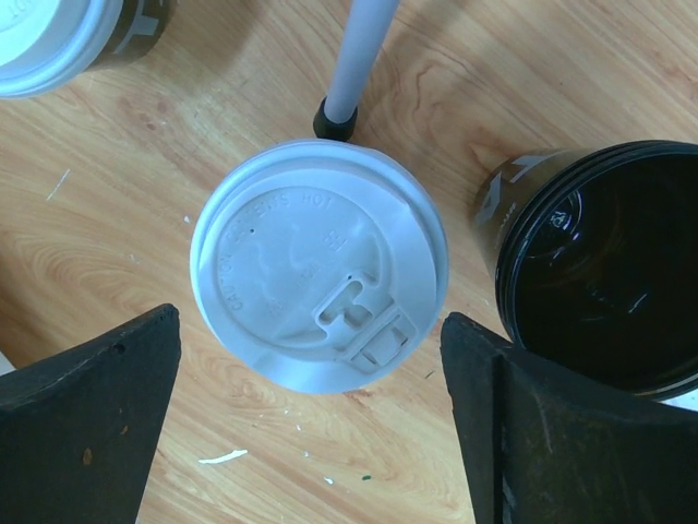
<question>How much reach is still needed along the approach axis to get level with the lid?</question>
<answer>Around 1.7 centimeters forward.</answer>
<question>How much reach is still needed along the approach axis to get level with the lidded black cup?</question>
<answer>Around 1.3 centimeters forward.</answer>
